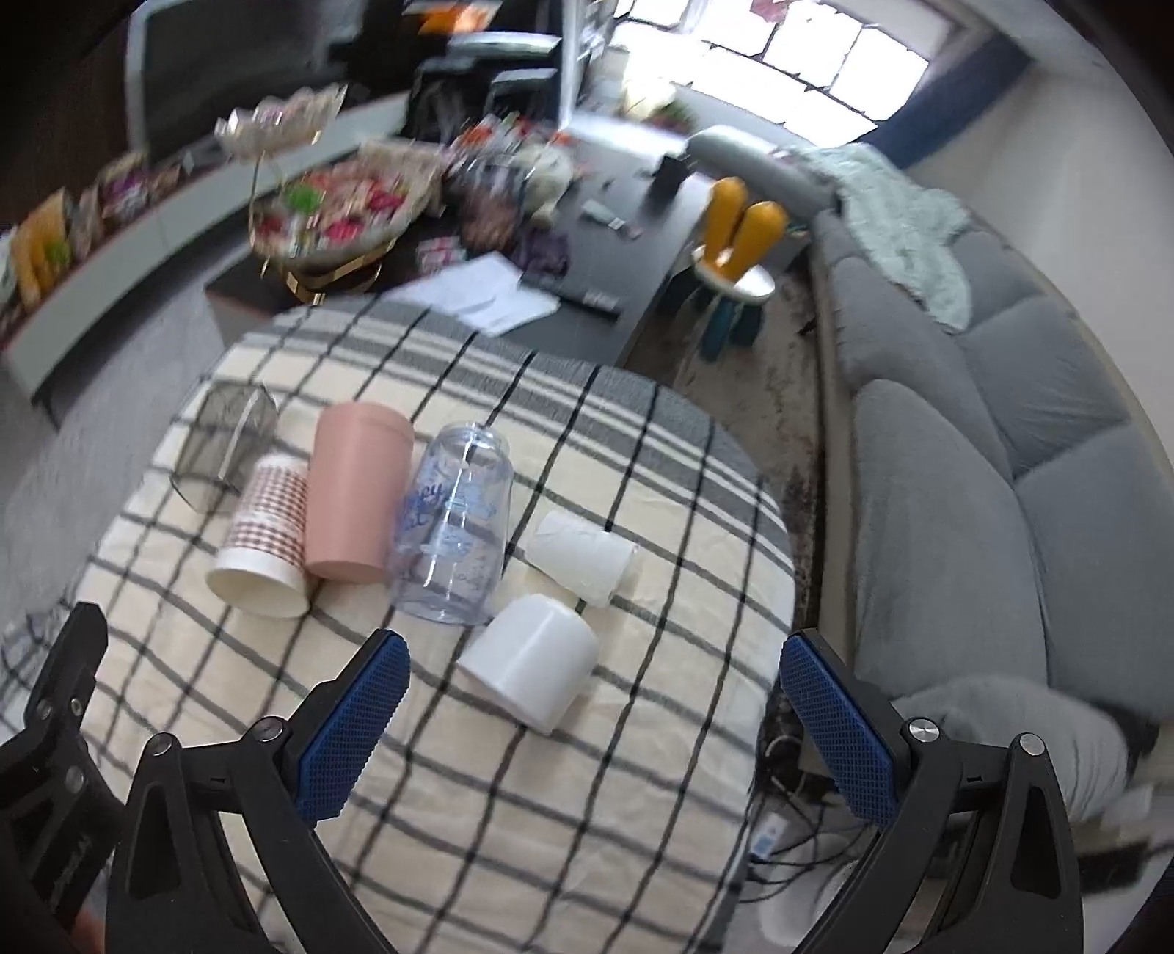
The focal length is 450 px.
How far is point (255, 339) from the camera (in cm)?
34.5
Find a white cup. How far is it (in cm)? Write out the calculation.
Position in the image: (536, 654)
Opposite edges: (489, 624), (579, 691)
Size in the image = √((579 - 489)² + (691 - 624)²) = 112 px
Real size ≈ 6.2 cm
Depth = focal length · real size / size in the image = 450 · 6.2 / 112 = 24.9 cm
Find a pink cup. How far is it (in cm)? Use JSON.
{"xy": [360, 465], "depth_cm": 25.3}
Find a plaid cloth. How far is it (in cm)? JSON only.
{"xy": [478, 833], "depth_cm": 22.0}
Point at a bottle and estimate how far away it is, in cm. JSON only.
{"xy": [454, 518], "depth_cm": 24.9}
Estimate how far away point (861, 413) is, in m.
0.83
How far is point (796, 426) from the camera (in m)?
1.24
